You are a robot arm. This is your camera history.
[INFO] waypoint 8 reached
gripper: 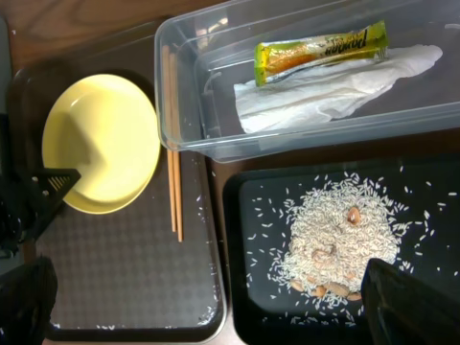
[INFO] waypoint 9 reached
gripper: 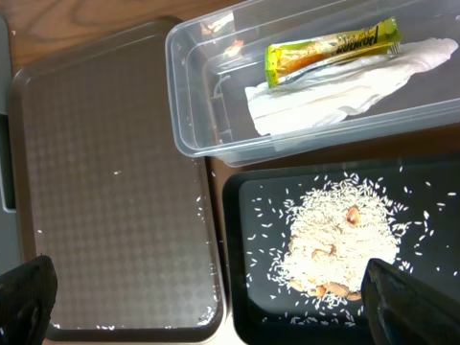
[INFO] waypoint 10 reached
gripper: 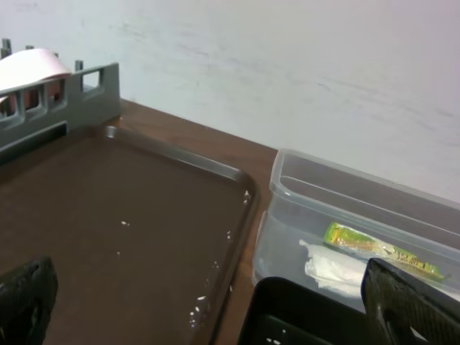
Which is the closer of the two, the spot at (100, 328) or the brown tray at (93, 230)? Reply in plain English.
For the spot at (100, 328) versus the brown tray at (93, 230), closer to the camera is the spot at (100, 328).
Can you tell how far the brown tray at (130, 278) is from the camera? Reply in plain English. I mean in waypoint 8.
The depth at the brown tray at (130, 278) is 401 millimeters.
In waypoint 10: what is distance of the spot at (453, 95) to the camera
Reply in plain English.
The camera is separated from the spot at (453, 95) by 513 millimeters.
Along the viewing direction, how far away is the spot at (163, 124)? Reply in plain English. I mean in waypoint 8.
The camera sees the spot at (163, 124) at a depth of 278 millimeters.
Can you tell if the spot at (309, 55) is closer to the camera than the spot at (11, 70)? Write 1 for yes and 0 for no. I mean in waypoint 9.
1
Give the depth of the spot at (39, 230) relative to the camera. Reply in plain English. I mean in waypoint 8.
The spot at (39, 230) appears at a camera distance of 340 millimeters.
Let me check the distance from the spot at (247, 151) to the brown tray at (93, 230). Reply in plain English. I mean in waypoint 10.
A string stretched from the spot at (247, 151) to the brown tray at (93, 230) would measure 329 millimeters.
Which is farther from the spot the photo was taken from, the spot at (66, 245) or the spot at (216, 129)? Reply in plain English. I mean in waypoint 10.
Comparing the spot at (216, 129) and the spot at (66, 245), the more distant object is the spot at (216, 129).
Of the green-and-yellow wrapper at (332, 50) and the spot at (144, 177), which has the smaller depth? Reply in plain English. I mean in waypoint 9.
Of the green-and-yellow wrapper at (332, 50) and the spot at (144, 177), the shallower in depth is the green-and-yellow wrapper at (332, 50).
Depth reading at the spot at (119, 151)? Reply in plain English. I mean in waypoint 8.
The camera is separated from the spot at (119, 151) by 410 millimeters.
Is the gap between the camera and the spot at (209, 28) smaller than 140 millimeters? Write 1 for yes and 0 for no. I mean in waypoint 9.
0
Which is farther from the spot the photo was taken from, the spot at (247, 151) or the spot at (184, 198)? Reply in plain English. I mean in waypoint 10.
In terms of distance to the camera, between the spot at (247, 151) and the spot at (184, 198) the larger belongs to the spot at (247, 151).
